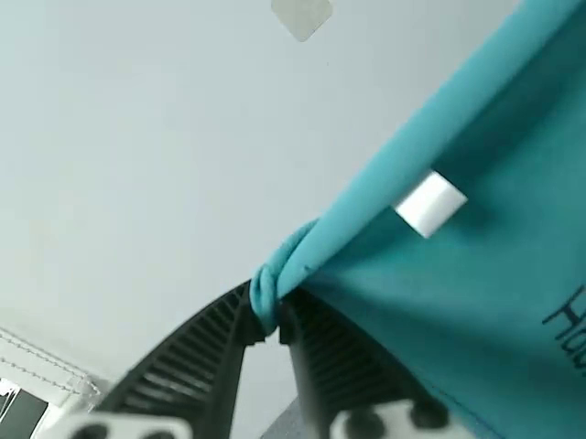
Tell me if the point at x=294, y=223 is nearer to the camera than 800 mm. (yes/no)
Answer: Yes.
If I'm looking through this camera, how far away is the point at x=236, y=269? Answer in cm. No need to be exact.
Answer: Roughly 60 cm.
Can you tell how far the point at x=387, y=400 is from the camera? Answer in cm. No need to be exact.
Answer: Roughly 8 cm.
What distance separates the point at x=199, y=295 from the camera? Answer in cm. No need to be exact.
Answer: Roughly 61 cm.
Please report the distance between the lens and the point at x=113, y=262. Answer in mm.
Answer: Roughly 567 mm.
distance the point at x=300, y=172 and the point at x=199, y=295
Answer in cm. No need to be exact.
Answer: Roughly 23 cm.
